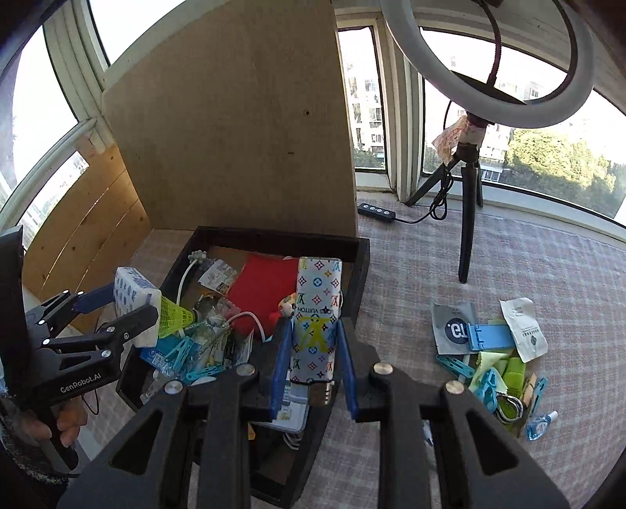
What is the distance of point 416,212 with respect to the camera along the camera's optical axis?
39.3cm

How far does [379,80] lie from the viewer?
0.286 m

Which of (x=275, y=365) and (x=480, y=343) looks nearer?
(x=275, y=365)

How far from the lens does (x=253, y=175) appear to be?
1.152 feet

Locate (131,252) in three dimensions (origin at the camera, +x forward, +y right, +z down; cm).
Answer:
(51.0, -48.8, -2.3)

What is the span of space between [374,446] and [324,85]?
421 mm

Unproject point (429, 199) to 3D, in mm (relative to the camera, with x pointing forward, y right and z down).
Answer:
(403, 216, -115)

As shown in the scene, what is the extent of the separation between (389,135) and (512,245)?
280mm

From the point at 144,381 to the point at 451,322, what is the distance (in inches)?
19.03

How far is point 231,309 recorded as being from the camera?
313mm

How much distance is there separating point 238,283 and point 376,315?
0.642 ft

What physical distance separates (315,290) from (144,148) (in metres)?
0.513

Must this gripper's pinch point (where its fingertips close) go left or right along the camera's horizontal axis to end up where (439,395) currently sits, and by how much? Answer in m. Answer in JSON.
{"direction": "right", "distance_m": 0.041}

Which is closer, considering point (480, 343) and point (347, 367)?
point (347, 367)

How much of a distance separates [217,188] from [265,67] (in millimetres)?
230

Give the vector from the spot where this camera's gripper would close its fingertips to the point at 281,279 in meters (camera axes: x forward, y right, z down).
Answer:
(0.183, -0.044, -0.012)

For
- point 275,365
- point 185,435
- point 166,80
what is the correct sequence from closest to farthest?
1. point 185,435
2. point 275,365
3. point 166,80

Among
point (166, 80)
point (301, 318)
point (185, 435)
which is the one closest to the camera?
point (185, 435)

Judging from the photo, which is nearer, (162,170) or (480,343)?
(480,343)

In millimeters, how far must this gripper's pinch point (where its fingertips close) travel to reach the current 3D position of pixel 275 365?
52

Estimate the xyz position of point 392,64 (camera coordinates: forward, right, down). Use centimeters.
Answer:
(22.7, 10.5, -26.2)

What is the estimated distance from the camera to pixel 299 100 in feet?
0.824

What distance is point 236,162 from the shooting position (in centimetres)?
34.3

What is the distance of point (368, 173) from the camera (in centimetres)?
44.6

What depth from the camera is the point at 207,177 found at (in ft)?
1.251

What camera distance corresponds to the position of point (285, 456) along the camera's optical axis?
0.697 feet

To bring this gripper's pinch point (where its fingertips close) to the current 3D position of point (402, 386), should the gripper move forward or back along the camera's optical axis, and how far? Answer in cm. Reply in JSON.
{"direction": "back", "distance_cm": 6.5}
